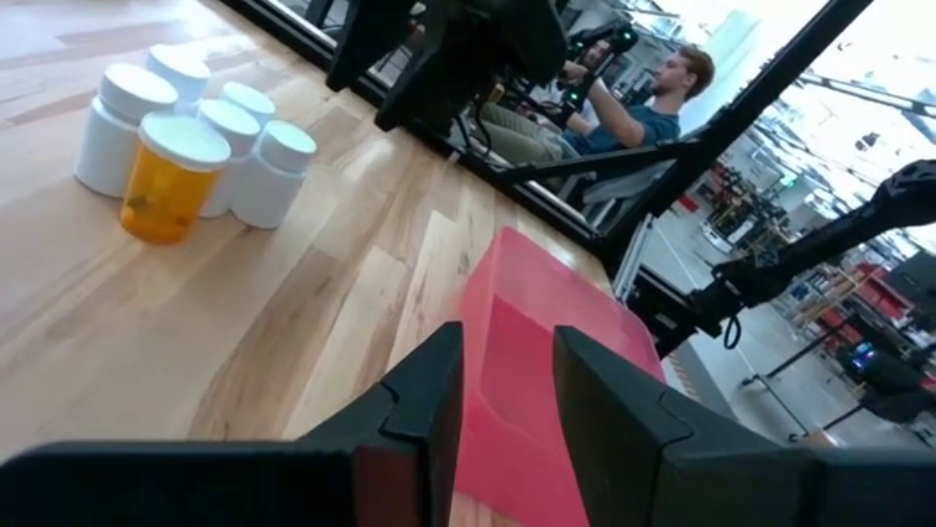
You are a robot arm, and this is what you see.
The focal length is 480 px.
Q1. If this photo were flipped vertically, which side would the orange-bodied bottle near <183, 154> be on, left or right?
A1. Left.

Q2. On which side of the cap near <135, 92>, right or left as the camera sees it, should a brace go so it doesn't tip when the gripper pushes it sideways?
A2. Left.

